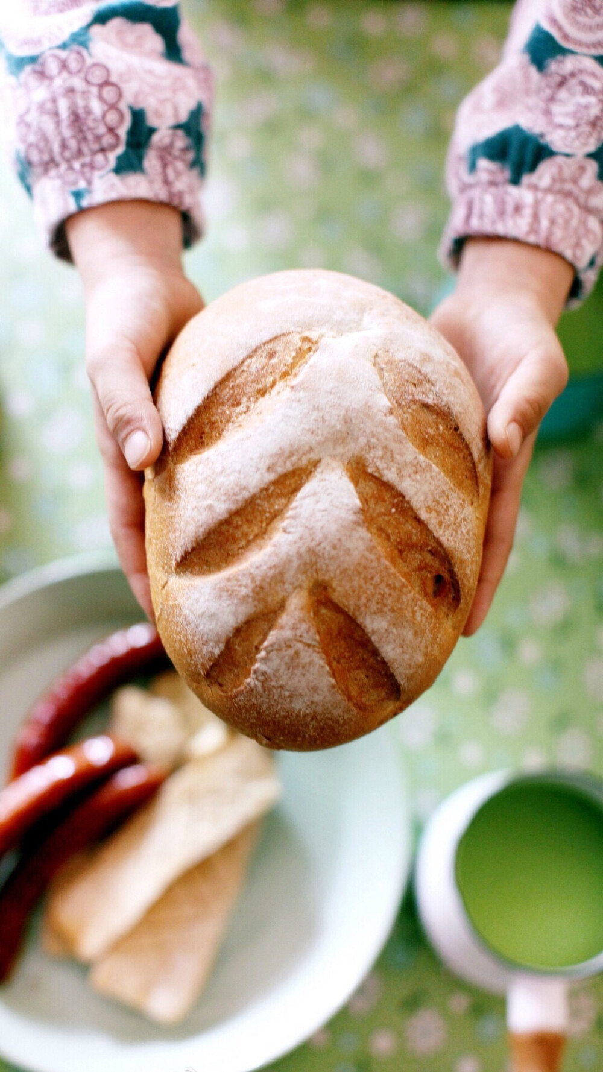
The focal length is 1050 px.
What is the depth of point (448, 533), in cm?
40.0
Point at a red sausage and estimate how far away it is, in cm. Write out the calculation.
Pixel: (85, 690)
Opposite edges: (9, 774), (154, 627)
Size in the image = sqrt((154 - 9)^2 + (774 - 627)^2) = 206 px
Actual size ≈ 10.5 cm
Distance from the camera = focal length * actual size / size in the image = 1050 * 10.5 / 206 = 53.5 cm
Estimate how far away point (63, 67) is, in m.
0.449
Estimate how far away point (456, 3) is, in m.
0.675
